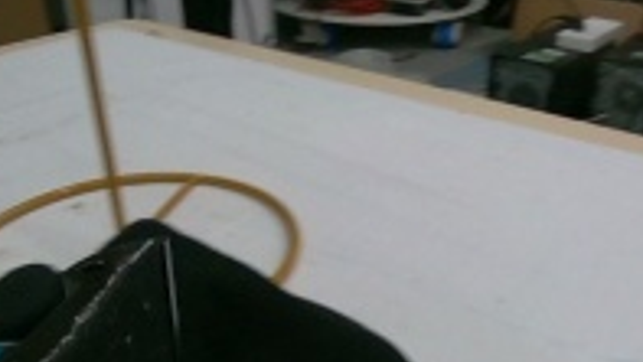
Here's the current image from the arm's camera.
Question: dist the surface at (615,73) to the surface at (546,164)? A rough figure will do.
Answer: Approx. 1.4 meters.

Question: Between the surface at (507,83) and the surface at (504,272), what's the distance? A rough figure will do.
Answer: Approx. 1.4 meters.

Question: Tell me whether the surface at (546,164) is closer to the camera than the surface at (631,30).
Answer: Yep.

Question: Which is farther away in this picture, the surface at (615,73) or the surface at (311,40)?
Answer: The surface at (311,40).

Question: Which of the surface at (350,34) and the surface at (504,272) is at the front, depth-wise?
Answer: The surface at (504,272).

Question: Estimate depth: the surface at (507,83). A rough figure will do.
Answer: Approx. 1.7 meters.

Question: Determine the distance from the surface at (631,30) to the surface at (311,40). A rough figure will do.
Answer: Approx. 1.5 meters.

